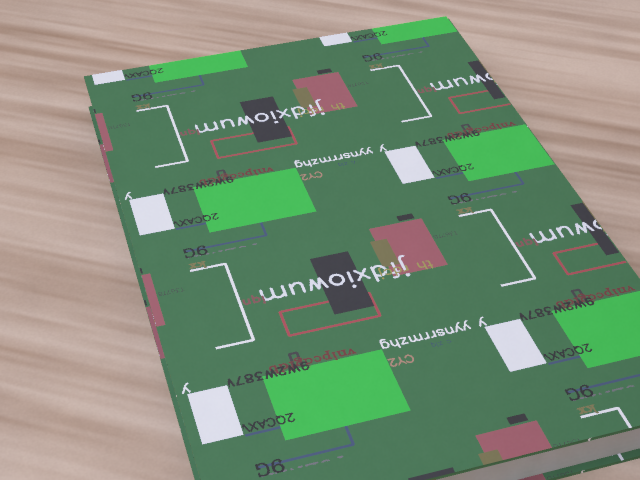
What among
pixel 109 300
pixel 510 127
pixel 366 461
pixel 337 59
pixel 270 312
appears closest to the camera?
pixel 366 461

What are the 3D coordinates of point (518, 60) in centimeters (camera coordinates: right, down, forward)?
(6.8, -6.1, 42.1)

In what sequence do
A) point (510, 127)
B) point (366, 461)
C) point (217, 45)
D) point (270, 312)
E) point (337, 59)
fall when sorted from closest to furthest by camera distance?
point (366, 461) → point (270, 312) → point (510, 127) → point (337, 59) → point (217, 45)

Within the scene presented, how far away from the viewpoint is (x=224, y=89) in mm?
386

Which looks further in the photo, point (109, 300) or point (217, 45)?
point (217, 45)

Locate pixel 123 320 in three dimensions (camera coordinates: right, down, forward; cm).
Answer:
(-5.2, 2.1, 32.7)

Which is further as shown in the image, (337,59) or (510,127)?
(337,59)

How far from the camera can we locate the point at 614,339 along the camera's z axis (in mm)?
304

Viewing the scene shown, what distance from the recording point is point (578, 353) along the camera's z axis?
0.986ft

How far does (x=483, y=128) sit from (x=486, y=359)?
3.73 inches

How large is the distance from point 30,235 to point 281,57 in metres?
0.102

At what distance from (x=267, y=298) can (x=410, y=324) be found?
1.46 inches

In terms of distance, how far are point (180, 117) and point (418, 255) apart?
0.304 feet

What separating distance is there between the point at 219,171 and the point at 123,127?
0.037m

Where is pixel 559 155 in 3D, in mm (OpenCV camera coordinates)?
(74, -26, 381)

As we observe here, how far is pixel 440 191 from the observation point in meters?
0.348

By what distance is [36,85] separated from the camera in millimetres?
410

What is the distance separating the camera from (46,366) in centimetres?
31.5

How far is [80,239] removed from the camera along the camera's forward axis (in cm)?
35.2

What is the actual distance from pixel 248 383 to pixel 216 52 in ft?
0.543

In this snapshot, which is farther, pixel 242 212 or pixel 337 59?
pixel 337 59

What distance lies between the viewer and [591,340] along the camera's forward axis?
304 mm

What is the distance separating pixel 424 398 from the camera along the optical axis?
290 millimetres
